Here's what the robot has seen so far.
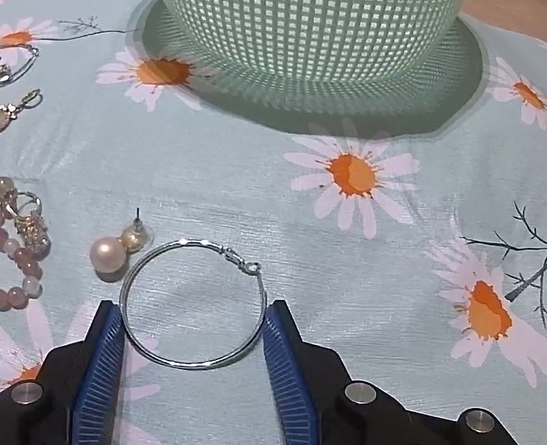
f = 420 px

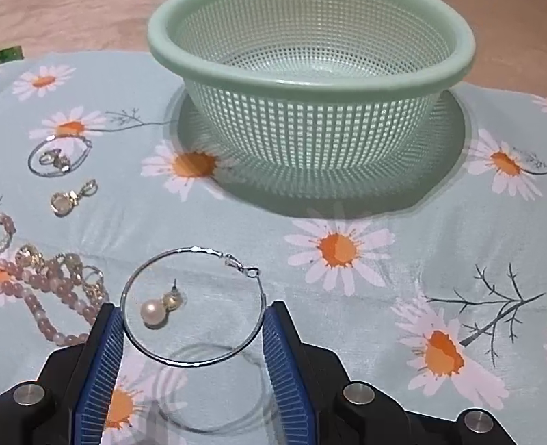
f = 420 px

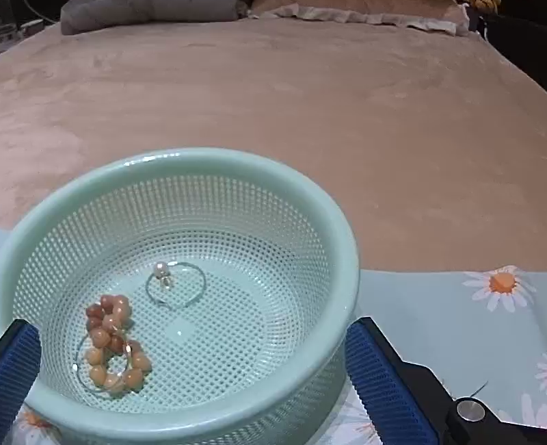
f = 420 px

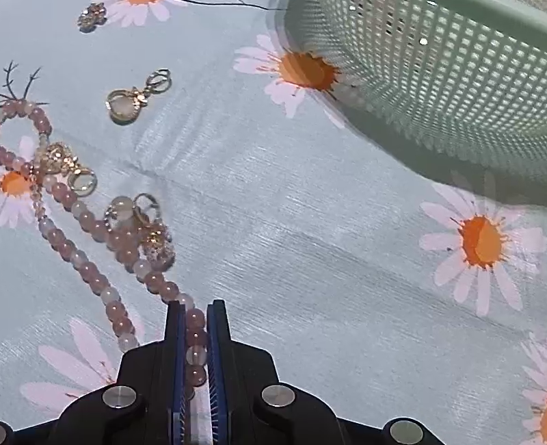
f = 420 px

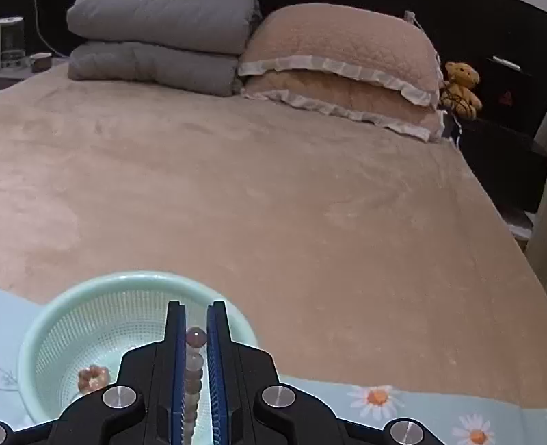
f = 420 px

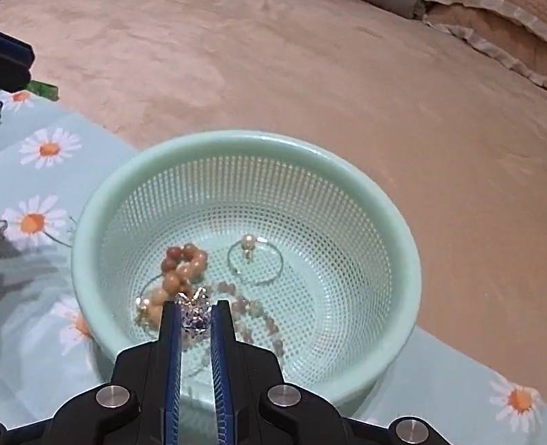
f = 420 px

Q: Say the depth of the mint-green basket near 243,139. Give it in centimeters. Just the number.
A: 30.9
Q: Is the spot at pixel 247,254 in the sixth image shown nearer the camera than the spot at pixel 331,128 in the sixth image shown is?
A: Yes
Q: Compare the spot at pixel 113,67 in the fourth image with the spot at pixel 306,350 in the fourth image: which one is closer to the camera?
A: spot at pixel 306,350 in the fourth image
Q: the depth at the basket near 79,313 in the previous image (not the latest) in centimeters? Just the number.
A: 37.7
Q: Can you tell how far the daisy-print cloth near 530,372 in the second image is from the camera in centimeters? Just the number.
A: 16.1
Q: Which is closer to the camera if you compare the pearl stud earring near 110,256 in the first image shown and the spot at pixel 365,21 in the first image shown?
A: pearl stud earring near 110,256 in the first image shown
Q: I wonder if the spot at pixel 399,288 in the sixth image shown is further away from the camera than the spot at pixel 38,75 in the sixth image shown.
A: No
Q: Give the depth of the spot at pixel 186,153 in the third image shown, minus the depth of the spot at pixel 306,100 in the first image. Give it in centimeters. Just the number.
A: 10.7
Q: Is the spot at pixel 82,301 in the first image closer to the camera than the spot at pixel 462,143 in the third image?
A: Yes
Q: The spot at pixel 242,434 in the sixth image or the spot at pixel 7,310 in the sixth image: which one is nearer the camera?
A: spot at pixel 242,434 in the sixth image
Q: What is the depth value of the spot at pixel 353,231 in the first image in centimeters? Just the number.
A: 14.5
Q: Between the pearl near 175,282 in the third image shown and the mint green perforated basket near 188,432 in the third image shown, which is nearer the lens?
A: mint green perforated basket
